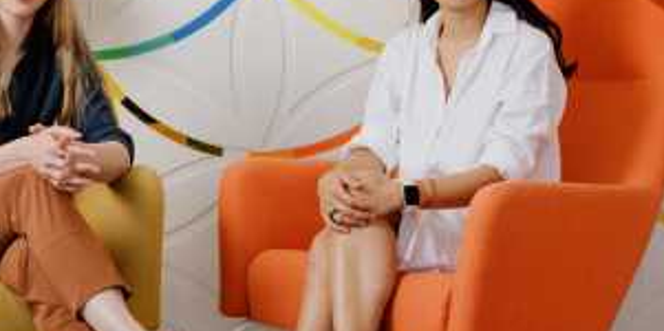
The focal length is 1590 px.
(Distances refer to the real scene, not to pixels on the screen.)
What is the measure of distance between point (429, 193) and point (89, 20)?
44.5 inches

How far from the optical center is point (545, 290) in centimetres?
267

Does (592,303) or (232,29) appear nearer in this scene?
(592,303)

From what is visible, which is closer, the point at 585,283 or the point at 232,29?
the point at 585,283

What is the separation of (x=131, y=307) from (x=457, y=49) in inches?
30.9

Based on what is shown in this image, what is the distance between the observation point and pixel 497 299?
8.59 ft

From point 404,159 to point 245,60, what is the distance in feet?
2.29

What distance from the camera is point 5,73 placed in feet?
9.91

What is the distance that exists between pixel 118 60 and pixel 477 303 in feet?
4.29

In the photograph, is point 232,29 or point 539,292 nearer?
point 539,292

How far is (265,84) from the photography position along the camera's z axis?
3628 millimetres

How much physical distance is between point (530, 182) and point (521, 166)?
0.24m

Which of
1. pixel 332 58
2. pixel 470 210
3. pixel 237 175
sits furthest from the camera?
pixel 332 58

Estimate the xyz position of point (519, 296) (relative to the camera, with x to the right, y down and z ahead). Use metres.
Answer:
(0.31, 0.22, 2.65)

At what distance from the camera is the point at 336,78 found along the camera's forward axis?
11.9ft

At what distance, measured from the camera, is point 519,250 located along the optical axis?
2.62 m

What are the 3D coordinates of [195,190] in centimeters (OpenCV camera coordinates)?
(-31, 6, 362)

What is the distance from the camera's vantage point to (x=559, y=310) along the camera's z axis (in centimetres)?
271

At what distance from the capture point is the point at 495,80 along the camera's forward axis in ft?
9.69

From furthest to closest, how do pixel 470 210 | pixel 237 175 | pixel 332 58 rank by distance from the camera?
1. pixel 332 58
2. pixel 237 175
3. pixel 470 210

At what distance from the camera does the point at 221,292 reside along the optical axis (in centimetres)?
309

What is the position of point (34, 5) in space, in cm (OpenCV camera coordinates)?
(-57, -31, 303)

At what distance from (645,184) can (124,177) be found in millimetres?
975
